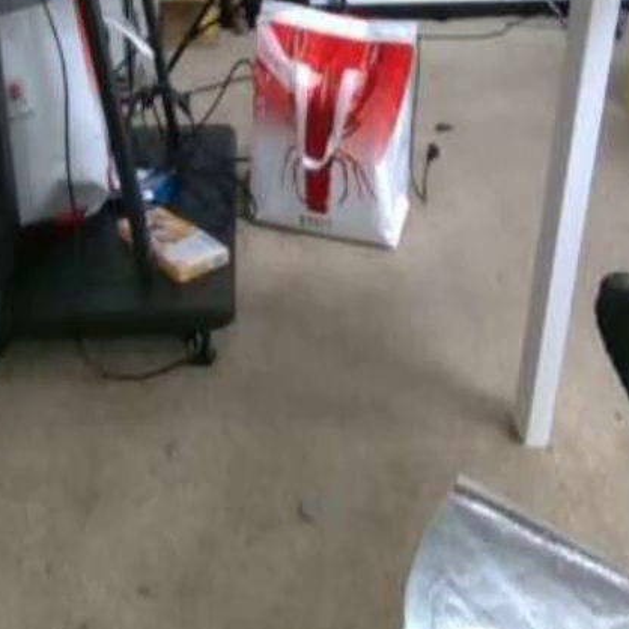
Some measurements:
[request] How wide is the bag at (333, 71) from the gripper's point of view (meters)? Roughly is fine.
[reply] 0.3 metres.
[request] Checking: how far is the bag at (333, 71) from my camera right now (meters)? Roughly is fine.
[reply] 1.2 metres.
